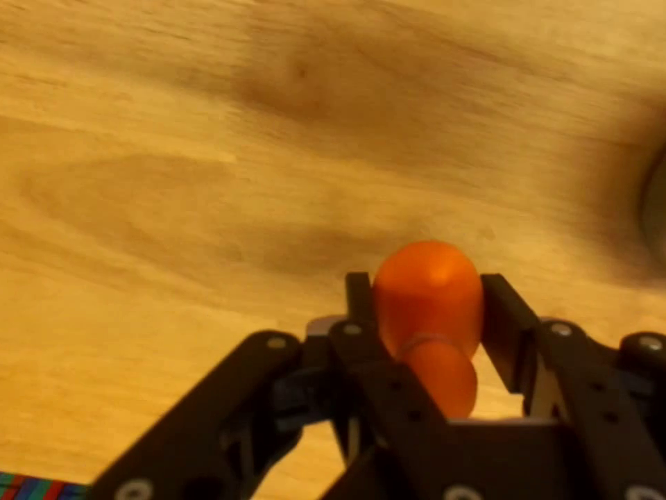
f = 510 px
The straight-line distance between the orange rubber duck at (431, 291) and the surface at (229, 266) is 11.6 cm.
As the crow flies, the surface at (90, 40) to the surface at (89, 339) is 14.5 cm.
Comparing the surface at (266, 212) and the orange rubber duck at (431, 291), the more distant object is the surface at (266, 212).
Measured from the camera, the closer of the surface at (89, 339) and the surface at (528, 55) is the surface at (528, 55).
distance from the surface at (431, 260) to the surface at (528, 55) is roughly 9.9 cm
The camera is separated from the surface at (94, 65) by 20.4 cm.
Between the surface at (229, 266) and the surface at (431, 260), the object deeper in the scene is the surface at (229, 266).
